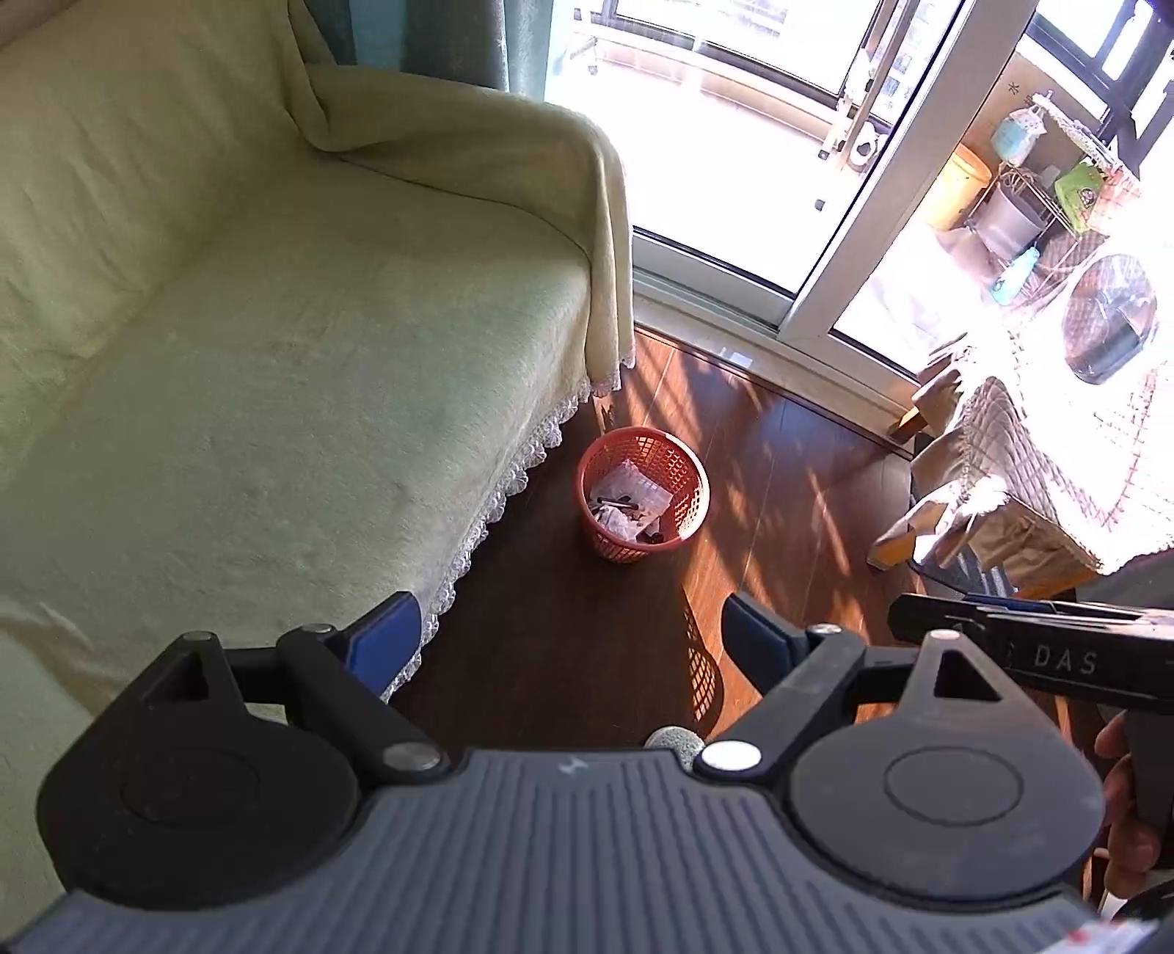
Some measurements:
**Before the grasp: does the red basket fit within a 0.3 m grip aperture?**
Yes.

